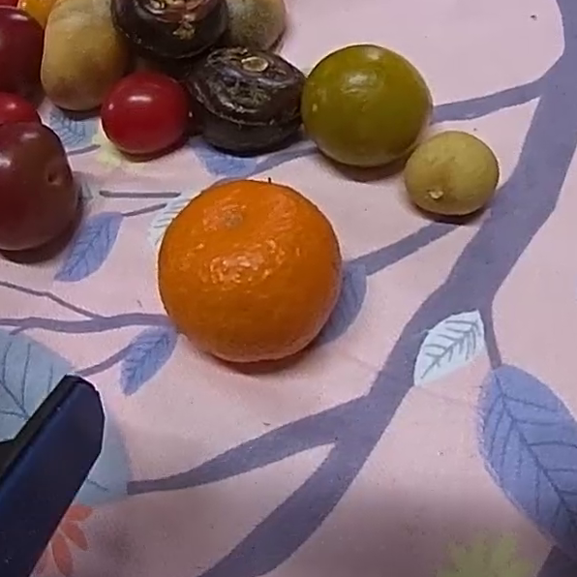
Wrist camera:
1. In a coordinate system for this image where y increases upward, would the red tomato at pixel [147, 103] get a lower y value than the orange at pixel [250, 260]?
No
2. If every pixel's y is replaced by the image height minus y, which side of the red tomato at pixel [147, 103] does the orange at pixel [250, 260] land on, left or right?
Right
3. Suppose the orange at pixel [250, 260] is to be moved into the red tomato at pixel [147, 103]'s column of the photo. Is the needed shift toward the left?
Yes
